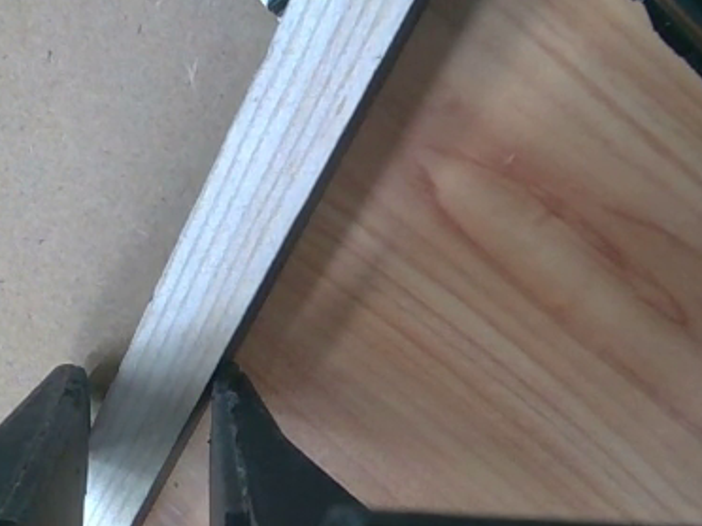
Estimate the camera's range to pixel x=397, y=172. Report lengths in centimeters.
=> around 13.7 cm
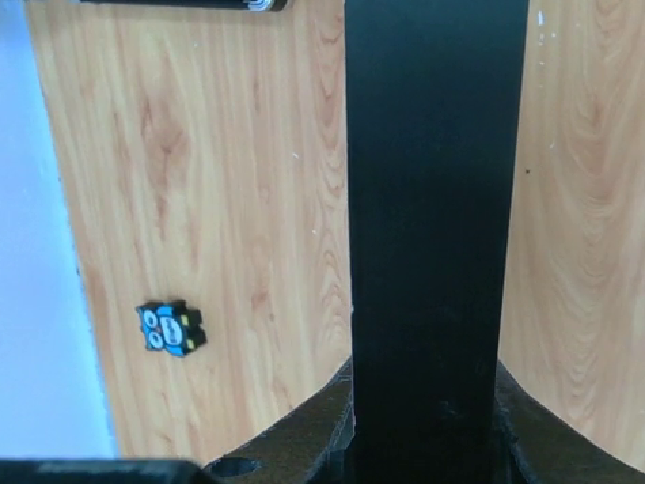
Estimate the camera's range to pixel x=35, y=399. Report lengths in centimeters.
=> around 68.4 cm
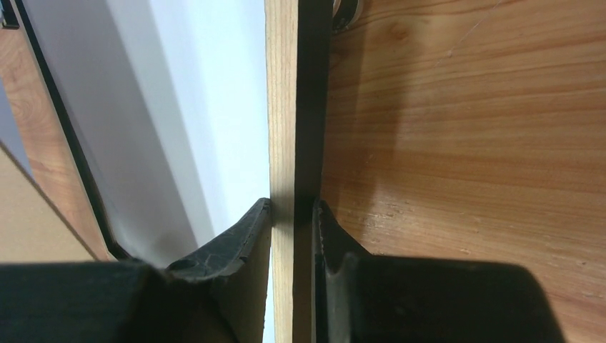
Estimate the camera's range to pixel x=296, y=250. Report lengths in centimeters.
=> around 8.4 cm
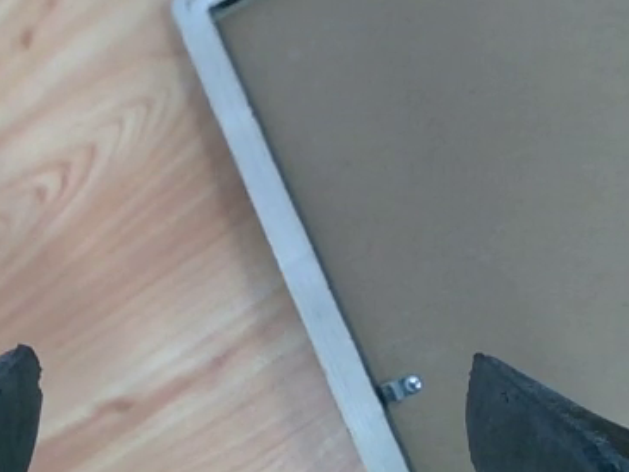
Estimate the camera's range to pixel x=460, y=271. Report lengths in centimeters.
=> around 33.4 cm
